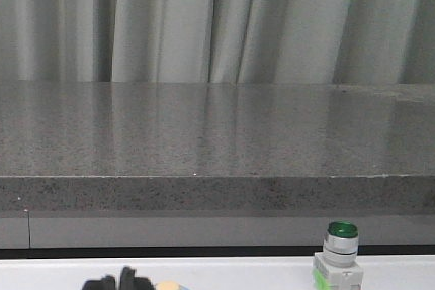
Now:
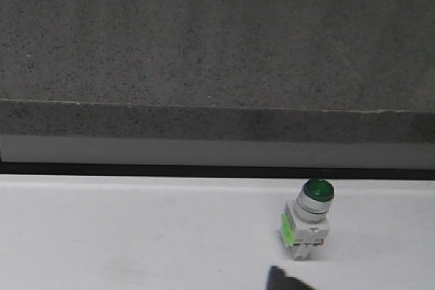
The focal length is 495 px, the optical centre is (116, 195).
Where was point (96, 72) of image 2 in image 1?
[118, 160]
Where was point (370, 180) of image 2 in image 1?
[395, 253]
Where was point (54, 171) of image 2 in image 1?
[81, 254]
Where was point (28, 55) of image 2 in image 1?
[58, 152]
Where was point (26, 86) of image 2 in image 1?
[57, 168]
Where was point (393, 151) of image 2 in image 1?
[408, 218]
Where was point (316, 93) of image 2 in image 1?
[321, 166]
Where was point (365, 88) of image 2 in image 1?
[367, 162]
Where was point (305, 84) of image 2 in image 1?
[309, 162]
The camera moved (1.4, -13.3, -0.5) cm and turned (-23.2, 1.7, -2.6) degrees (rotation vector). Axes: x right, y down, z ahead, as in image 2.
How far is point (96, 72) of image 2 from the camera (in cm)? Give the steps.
In image 1: (118, 160)
Lens distortion: small
With the camera's turn undone = (118, 160) rotated by (23.2, -1.7, 2.6) degrees = (109, -60)
Parallax in y = -60 - 72 = -132 px
Pixels from centre = -60 - 195 = -255 px
Depth = (focal length * move down - pixels from centre * move ahead) / parallax = (495 * (-13.3) - (-255) * (-0.5)) / (-132) = (-6583.5 - 127.5) / (-132) = -6711 / (-132) = 50.8 cm
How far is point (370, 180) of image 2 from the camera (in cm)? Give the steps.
In image 1: (395, 253)
Lens distortion: small
With the camera's turn undone = (395, 253) rotated by (23.2, -1.7, 2.6) degrees = (386, 62)
Parallax in y = 62 - 180 = -118 px
Pixels from centre = 62 - 195 = -133 px
Depth = (focal length * move down - pixels from centre * move ahead) / parallax = (495 * (-13.3) - (-133) * (-0.5)) / (-118) = (-6583.5 - 66.5) / (-118) = -6650 / (-118) = 56.4 cm
